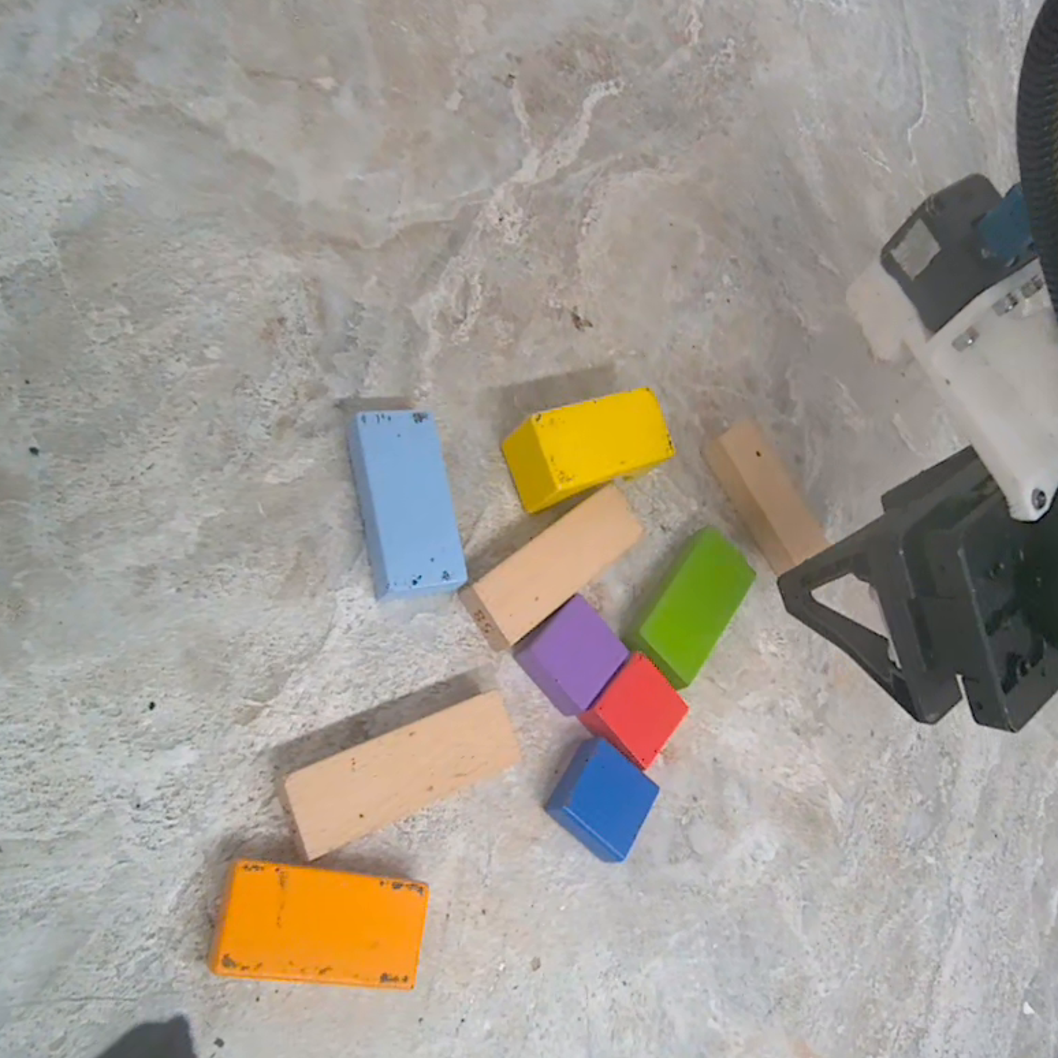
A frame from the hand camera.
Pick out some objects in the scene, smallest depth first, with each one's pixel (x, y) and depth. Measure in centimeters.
yellow block: [280, 923], 26.3 cm
wooden block: [371, 786], 28.6 cm
light blue block: [412, 529], 31.5 cm
blue cube: [602, 796], 32.4 cm
wooden block: [526, 588], 33.2 cm
purple cube: [574, 655], 33.3 cm
yellow block: [557, 455], 33.6 cm
red cube: [637, 711], 34.1 cm
green block: [712, 577], 37.5 cm

